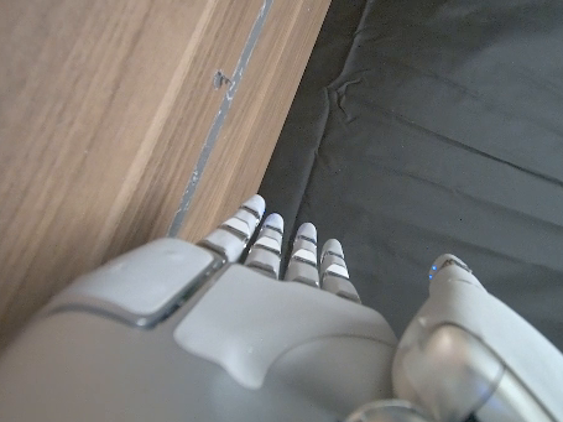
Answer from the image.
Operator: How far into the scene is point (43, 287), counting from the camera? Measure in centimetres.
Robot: 15.8
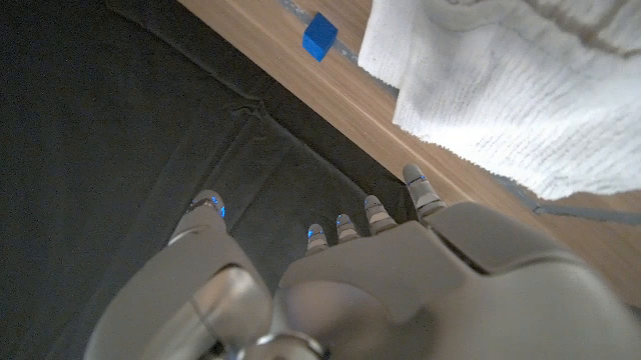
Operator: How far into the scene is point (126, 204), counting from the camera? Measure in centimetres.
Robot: 48.3
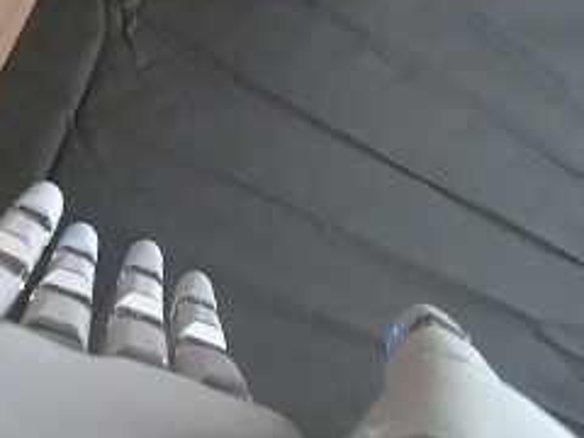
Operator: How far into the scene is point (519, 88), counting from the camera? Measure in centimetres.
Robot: 68.4
